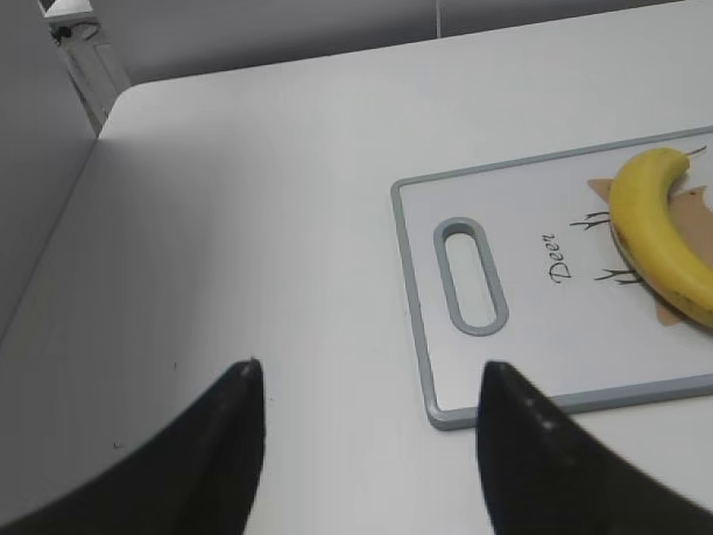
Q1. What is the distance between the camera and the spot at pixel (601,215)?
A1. 43.6 cm.

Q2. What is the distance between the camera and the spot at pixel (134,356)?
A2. 43.3 cm.

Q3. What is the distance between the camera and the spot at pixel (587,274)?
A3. 40.5 cm.

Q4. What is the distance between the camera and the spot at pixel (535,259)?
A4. 42.0 cm.

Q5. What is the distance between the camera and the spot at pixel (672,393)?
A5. 34.6 cm.

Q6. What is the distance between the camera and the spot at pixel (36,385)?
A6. 43.2 cm.

